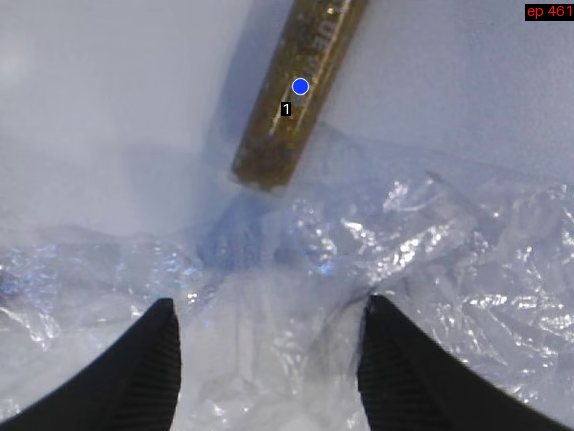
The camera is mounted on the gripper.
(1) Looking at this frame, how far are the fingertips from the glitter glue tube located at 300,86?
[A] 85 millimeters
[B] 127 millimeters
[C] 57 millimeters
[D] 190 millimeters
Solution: [C] 57 millimeters
